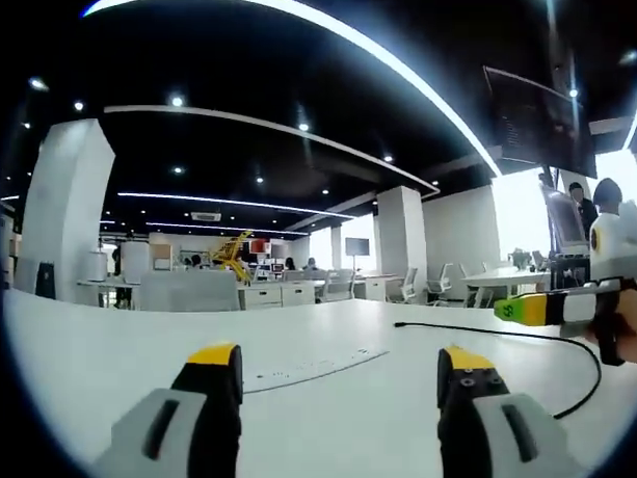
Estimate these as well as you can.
distance from camera to the surface at (267,290)?
[1] 12.3 feet
[2] 7.4 feet
2
distance from camera to the surface at (256,223)?
[1] 20.6 feet
[2] 36.6 feet
1
distance from camera to the surface at (272,286)?
[1] 7.9 feet
[2] 3.7 feet
1
distance from camera to the surface at (482,82)?
[1] 5.0 feet
[2] 10.1 feet
[3] 7.1 feet
[4] 14.3 feet
1
distance from camera to the surface at (307,196)?
[1] 17.9 feet
[2] 8.2 feet
1
distance from camera to the surface at (297,344)?
[1] 2.6 feet
[2] 1.5 feet
2
I'd like the distance from the camera to the surface at (463,233).
[1] 20.5 feet
[2] 14.0 feet
2
